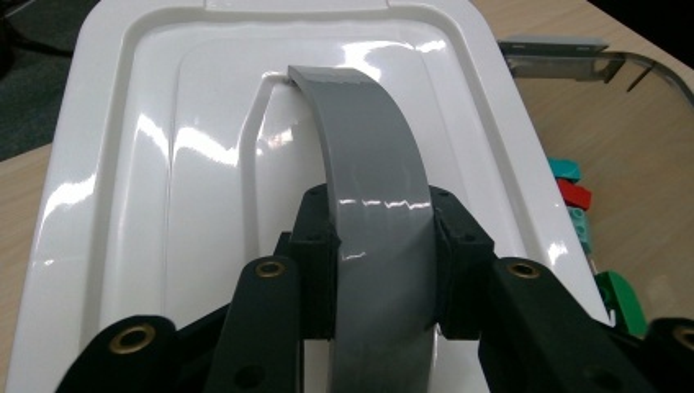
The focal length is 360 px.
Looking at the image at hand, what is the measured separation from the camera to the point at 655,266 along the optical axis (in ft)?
0.844

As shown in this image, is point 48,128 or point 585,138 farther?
point 48,128

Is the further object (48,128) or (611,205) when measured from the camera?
(48,128)

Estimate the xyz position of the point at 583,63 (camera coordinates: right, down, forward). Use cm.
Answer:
(18.0, -10.2, 26.8)

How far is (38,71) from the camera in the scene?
48.47 inches

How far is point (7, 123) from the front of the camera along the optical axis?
3.672ft

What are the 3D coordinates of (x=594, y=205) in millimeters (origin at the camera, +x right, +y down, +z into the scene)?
(219, 8, 311)

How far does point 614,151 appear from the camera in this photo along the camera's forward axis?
11.56 inches

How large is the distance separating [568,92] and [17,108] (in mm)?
1536

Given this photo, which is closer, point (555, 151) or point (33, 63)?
point (555, 151)

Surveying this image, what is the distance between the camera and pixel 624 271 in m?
0.280

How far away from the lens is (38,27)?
133.6cm

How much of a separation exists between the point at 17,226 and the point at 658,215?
1.728 feet

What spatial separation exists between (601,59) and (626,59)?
18mm

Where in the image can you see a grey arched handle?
[372,172]

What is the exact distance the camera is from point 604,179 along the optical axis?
302mm

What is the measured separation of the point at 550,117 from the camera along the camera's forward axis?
0.313m

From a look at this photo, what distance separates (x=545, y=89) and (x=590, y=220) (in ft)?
0.412
